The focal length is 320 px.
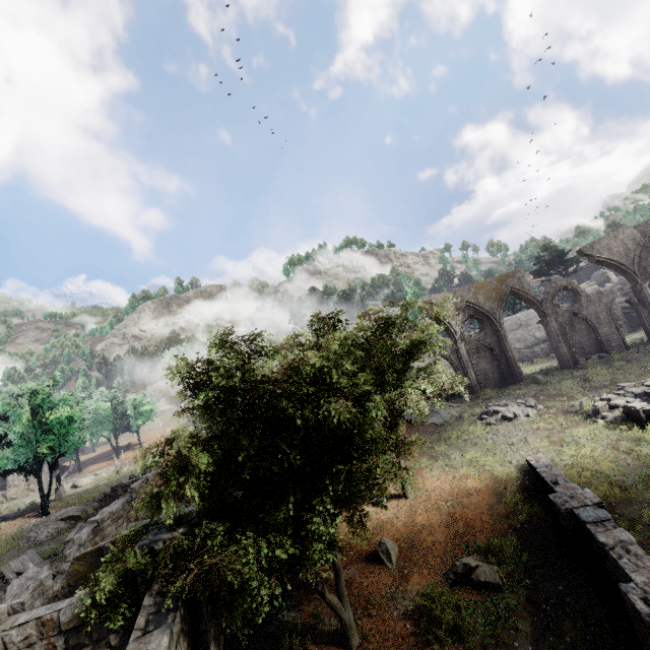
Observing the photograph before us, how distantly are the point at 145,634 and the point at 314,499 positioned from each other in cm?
407

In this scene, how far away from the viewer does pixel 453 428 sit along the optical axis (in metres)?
21.5

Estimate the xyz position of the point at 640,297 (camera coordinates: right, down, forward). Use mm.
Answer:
(26987, -2390, 27812)

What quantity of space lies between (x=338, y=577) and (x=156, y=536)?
5.77 metres

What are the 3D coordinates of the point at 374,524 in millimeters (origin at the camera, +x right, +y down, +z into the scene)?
(2284, 9254, 15070)

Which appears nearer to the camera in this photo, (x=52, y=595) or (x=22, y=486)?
(x=52, y=595)

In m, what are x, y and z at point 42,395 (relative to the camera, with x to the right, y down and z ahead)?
(-23.84, 5.95, 27.39)

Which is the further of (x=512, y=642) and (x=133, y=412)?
(x=133, y=412)

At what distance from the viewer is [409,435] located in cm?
2389

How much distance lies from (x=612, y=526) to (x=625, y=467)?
649 cm

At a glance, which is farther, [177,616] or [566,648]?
[566,648]

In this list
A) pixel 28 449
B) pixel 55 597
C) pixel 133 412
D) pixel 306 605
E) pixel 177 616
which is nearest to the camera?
pixel 177 616

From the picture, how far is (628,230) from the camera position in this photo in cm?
2841

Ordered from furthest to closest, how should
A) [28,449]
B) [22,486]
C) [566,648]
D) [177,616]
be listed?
[22,486] → [28,449] → [566,648] → [177,616]

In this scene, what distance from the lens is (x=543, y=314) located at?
94.8 ft

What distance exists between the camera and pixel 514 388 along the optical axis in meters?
27.2

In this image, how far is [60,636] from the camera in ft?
24.1

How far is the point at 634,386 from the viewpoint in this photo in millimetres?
19688

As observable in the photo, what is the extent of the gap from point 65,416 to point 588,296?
1804 inches

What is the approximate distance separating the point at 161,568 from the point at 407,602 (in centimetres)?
814

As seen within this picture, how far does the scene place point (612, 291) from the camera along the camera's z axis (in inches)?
1689

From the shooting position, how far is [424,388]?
56.7 ft

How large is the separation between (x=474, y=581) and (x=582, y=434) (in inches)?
443
